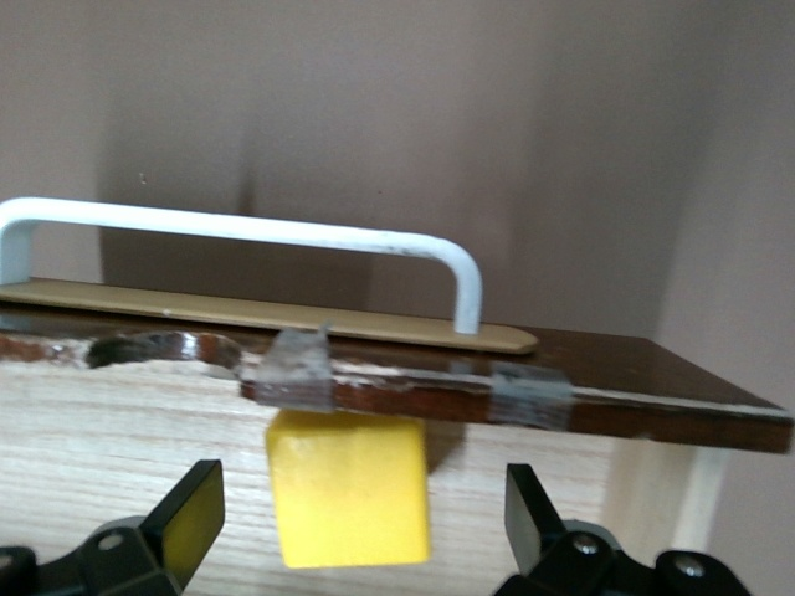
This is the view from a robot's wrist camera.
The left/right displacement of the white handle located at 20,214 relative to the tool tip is 4.4 in to the left.
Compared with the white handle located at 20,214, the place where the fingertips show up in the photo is lower.
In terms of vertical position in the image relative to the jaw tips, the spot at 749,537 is further down.
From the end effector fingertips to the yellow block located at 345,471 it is 0.9 in.
